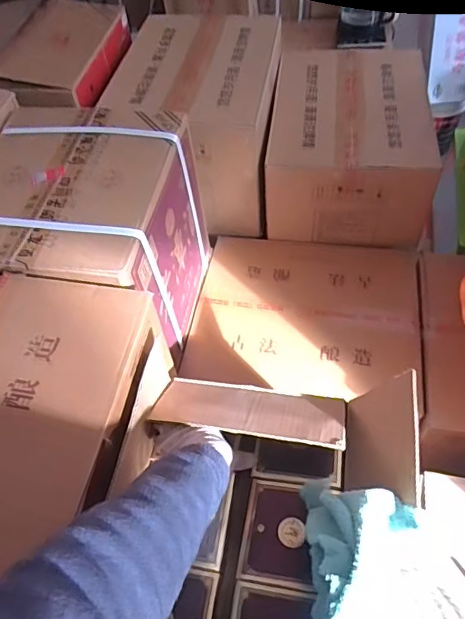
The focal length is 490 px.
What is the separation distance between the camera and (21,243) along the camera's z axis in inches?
25.02

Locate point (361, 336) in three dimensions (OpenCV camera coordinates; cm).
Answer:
(23.2, 4.8, 87.5)

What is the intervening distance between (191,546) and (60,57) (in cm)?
97.8

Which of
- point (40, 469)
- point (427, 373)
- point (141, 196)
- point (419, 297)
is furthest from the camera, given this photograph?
point (419, 297)

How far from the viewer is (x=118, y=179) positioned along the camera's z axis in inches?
27.50

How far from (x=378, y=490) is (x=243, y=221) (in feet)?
2.282

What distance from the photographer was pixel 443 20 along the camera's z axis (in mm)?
1763

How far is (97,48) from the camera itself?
1009mm

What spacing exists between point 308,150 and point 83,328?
587 mm

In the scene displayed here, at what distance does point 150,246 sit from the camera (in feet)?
2.226

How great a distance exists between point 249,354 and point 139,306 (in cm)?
34.8

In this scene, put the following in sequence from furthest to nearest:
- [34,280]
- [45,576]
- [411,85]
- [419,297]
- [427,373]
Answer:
1. [411,85]
2. [419,297]
3. [427,373]
4. [34,280]
5. [45,576]

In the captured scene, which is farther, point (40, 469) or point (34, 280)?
point (34, 280)

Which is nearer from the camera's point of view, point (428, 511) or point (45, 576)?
point (45, 576)

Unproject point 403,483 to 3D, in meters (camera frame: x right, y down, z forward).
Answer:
(0.165, 0.167, 0.467)

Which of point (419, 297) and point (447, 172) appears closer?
point (419, 297)

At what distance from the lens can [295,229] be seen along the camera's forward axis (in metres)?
1.029

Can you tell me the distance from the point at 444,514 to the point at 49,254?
0.649 meters

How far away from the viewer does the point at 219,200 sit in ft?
3.282

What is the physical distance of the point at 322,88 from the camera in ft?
3.470

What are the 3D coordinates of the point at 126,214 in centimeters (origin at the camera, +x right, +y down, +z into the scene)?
(-14.4, -13.0, 66.3)

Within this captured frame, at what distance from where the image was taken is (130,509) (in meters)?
0.340

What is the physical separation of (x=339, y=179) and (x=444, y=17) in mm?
1278
